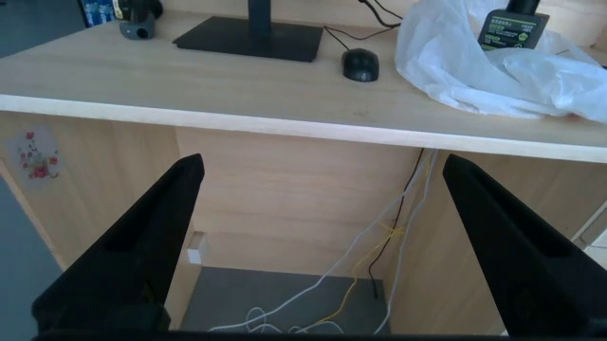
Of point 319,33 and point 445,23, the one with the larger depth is point 319,33.
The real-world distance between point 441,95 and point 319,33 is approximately 27.6 cm.
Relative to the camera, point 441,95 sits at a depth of 37.0 cm.
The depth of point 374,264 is 112.6 cm.
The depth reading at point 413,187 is 90.1 cm.
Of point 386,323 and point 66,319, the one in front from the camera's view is point 66,319.
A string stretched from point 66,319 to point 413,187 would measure 92.0 cm.
